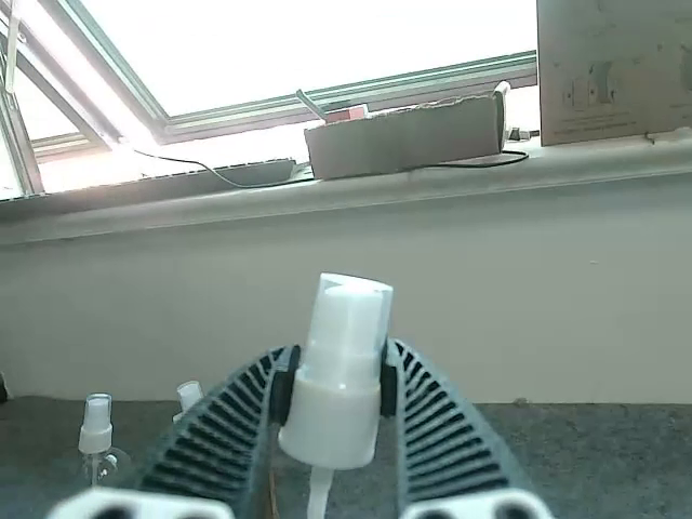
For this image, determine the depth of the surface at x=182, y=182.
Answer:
0.521 meters
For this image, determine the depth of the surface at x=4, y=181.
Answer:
0.764 meters
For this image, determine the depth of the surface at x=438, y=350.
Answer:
0.530 meters
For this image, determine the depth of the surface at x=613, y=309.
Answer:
0.471 meters
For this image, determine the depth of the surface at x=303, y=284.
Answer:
0.550 meters
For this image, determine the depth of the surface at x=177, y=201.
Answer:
0.524 meters
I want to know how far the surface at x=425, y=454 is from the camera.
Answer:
0.088 meters
